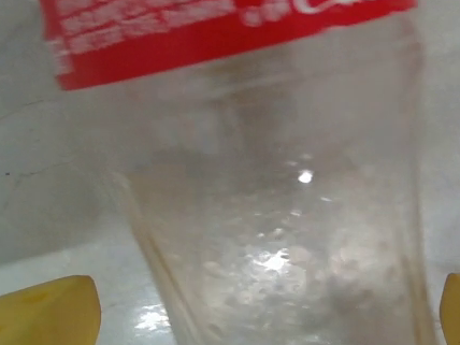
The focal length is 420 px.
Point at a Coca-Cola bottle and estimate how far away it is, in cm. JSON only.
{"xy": [232, 34], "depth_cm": 4.6}
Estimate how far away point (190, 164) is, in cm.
10.8
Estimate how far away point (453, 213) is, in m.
0.135
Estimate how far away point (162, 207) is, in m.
0.110
